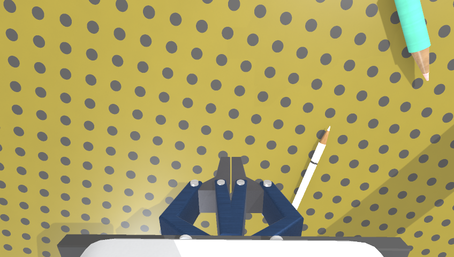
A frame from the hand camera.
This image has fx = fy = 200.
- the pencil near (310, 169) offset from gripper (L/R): right 85 millimetres
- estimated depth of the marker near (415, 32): 169 millimetres
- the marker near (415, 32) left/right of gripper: right
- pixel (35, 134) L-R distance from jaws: left 203 millimetres
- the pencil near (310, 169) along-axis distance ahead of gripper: 54 millimetres
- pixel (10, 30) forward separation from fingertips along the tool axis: 63 millimetres
